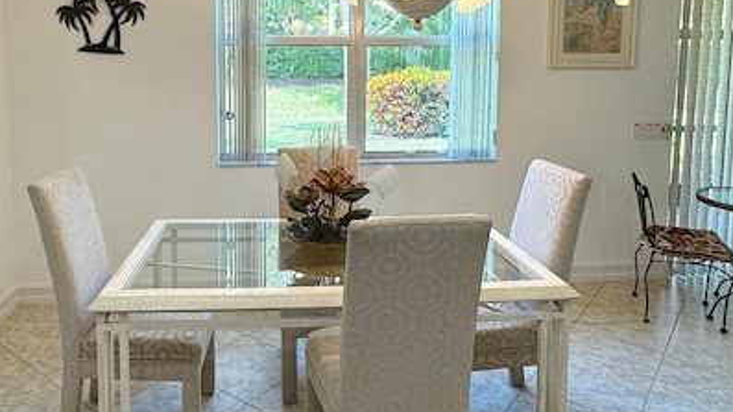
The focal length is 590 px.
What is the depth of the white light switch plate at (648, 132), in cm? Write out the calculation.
Endpoints: (632, 131), (669, 131)
Actual size ~ 23.4 cm
Size in pixels = 669 - 632 = 37 px
Distance from the camera = focal length * actual size / size in pixels = 590 * 23.4 / 37 = 373.1 cm
